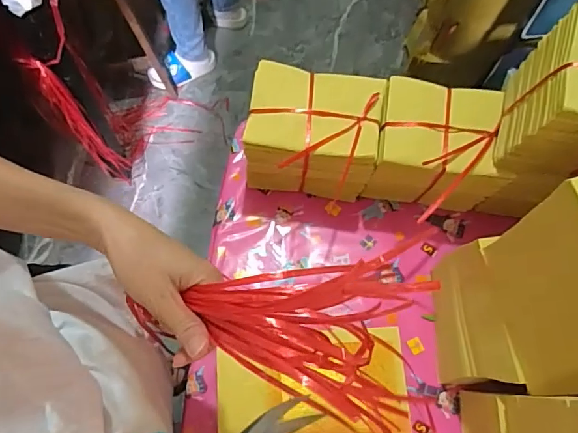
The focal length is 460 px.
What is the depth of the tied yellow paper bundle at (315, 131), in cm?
63.0
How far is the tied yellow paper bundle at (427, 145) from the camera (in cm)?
62.0
